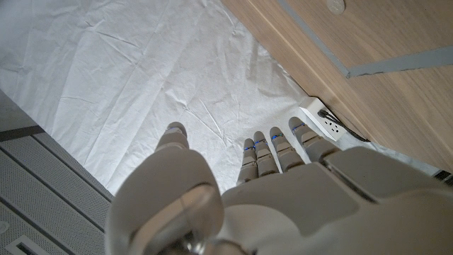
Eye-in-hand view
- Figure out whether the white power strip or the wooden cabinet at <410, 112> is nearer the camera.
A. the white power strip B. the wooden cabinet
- B.
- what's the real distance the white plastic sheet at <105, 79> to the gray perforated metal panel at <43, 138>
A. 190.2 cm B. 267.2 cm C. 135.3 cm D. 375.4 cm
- C.
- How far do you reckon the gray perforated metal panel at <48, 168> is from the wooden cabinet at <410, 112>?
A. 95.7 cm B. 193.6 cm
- B.
